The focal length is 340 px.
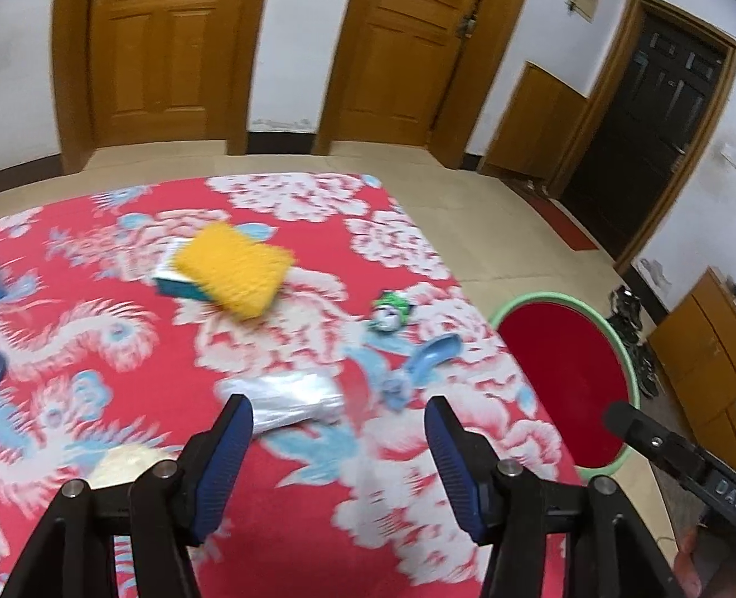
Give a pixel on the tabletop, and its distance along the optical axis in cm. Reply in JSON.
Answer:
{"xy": [68, 446], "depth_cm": 13.5}

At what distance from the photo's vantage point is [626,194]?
1865mm

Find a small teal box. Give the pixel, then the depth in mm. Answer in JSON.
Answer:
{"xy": [174, 284], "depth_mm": 225}

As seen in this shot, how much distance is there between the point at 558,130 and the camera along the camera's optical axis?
6.678 feet

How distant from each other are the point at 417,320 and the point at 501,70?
2079 mm

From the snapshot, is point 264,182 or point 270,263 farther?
point 264,182

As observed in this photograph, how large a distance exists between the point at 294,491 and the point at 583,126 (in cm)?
284.9

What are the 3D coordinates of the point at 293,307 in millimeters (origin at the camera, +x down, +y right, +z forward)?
(6, -58, 259)

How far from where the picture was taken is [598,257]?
1964 mm

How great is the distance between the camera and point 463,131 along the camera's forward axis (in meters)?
1.92

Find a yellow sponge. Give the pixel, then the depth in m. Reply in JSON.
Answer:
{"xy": [233, 270], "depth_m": 0.224}

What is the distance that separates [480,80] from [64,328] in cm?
219.1

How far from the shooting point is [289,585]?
0.424 feet

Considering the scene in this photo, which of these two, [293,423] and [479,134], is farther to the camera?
[479,134]

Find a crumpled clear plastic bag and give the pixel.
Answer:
(291, 401)

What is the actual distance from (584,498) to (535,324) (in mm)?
412

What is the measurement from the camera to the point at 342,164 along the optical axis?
5.591 ft

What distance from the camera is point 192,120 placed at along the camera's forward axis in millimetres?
1462

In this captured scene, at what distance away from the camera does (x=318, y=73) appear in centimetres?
137.1

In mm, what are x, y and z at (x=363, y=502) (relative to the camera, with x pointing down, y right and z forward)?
(117, -1, 174)

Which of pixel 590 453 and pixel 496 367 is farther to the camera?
pixel 590 453
